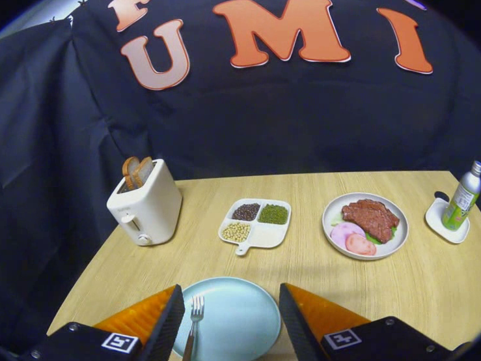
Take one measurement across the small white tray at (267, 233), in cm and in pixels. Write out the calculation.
True span ≈ 16.6 cm
Opposite edges: (220, 225), (287, 229)
Span in the image = sqrt((287 - 220)^2 + (229 - 225)^2) = 67 px
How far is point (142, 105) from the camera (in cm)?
71.6
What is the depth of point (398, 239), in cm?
34.1
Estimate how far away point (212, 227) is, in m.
0.552
